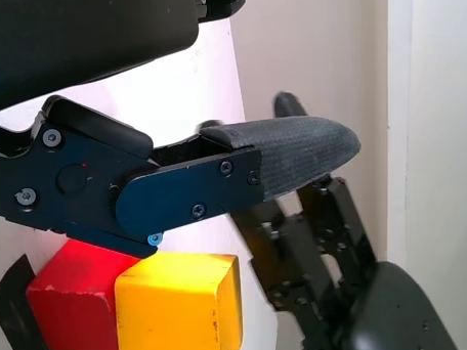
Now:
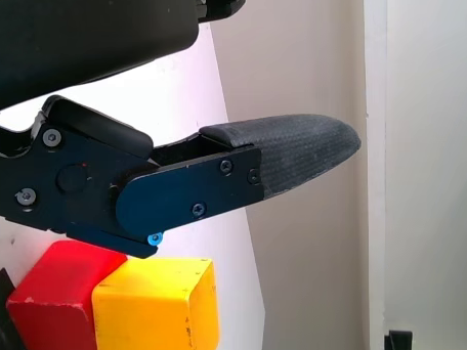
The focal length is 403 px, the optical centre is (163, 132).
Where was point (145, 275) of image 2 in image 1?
[170, 267]
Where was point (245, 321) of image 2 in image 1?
[257, 334]
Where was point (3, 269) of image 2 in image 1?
[24, 255]
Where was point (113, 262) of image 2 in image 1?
hidden
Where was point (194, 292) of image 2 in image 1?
[221, 284]
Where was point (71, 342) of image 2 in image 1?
[91, 333]
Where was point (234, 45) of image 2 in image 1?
[254, 51]
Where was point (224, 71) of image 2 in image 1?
[244, 77]
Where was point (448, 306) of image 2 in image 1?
out of view
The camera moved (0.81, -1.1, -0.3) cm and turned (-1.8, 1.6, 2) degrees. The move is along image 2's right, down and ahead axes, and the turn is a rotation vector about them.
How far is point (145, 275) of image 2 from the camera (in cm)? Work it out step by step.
Same point in image 1: (170, 267)
Lens distortion: small
Without the rotation = (170, 267) rotated by (1.8, -1.6, -2) degrees = (163, 253)
Shift in y = 253 − 275 = -22 px
Pixels from centre = 253 − 132 = 121 px
Depth = (focal length × move down − pixels from centre × move ahead) ÷ shift = (403 × (-1.1) − 121 × (-0.3)) ÷ (-22) = (-443.3 − (-36.3)) ÷ (-22) = -407 ÷ (-22) = 18.5 cm
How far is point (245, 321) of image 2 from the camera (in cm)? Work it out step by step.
Same point in image 1: (257, 334)
Lens distortion: small
Without the rotation = (257, 334) rotated by (1.8, -1.6, -2) degrees = (251, 314)
Shift in y = 314 − 321 = -7 px, too small to triangulate
Depth ≈ 56.0 cm
